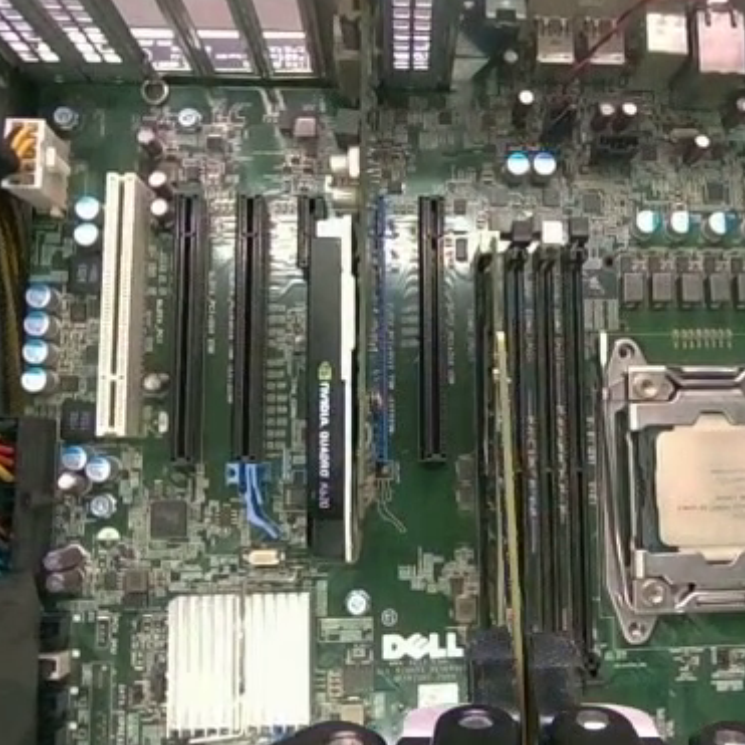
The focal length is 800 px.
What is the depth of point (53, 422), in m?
0.252
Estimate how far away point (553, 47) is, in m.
0.274
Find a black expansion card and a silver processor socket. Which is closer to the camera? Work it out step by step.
Black expansion card: at (332, 392), depth ≈ 20.0 cm
Silver processor socket: at (713, 482), depth ≈ 26.8 cm
Compare the depths: 20.0 < 26.8
Closer to the camera: black expansion card
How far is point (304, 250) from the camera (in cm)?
26.6
